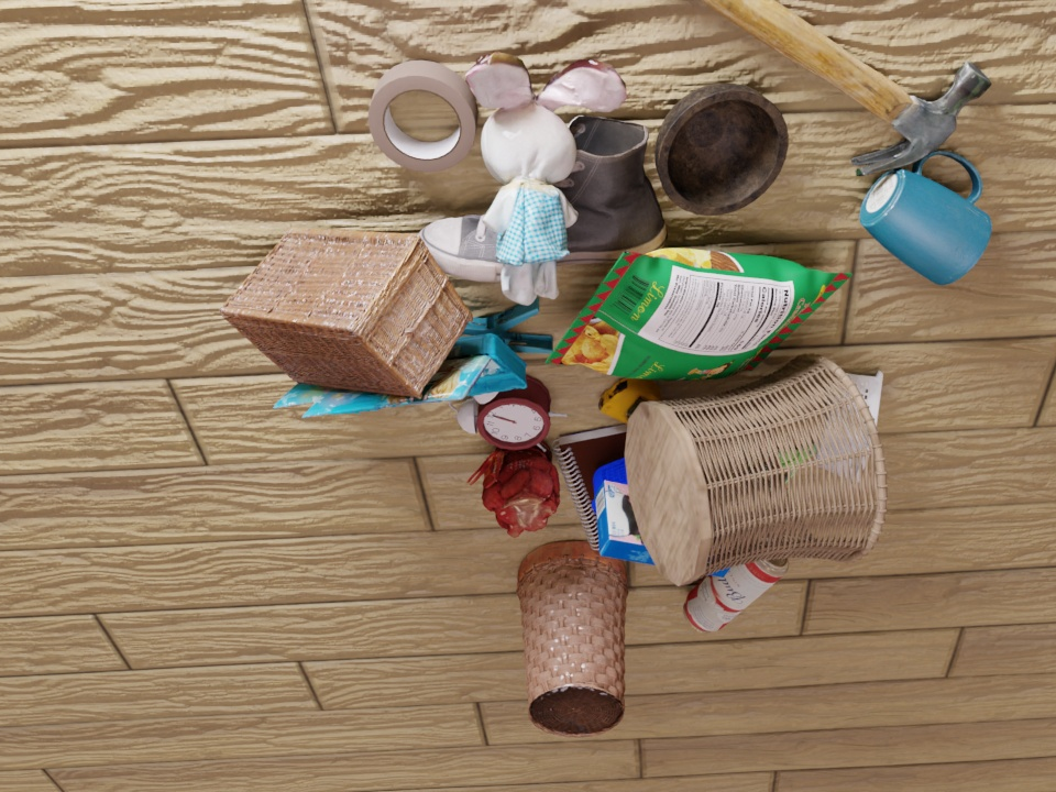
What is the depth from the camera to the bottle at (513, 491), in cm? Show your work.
Opposite edges: (496, 448), (547, 523)
Physical size parallel to the image plane ~ 10.7 cm
Size in pixels = sqrt((547 - 496)**2 + (523 - 448)**2) = 91 px
Focal length ~ 1010 px
Depth = focal length * physical size / size in pixels = 1010 * 10.7 / 91 = 118.8 cm
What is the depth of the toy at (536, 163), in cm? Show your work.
Opposite edges: (518, 59), (518, 304)
Physical size parallel to the image plane ~ 20.4 cm
Size in pixels = 304 - 59 = 245 px
Depth = focal length * physical size / size in pixels = 1010 * 20.4 / 245 = 84.1 cm
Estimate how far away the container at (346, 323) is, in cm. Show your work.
Opposite edges: (221, 312), (471, 312)
Physical size parallel to the image plane ~ 23.5 cm
Size in pixels = 471 - 221 = 250 px
Depth = focal length * physical size / size in pixels = 1010 * 23.5 / 250 = 94.9 cm
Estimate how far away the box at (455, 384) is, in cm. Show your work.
Opposite edges: (274, 405), (525, 363)
Physical size parallel to the image plane ~ 25.9 cm
Size in pixels = sqrt((525 - 274)**2 + (405 - 363)**2) = 254 px
Depth = focal length * physical size / size in pixels = 1010 * 25.9 / 254 = 103.0 cm
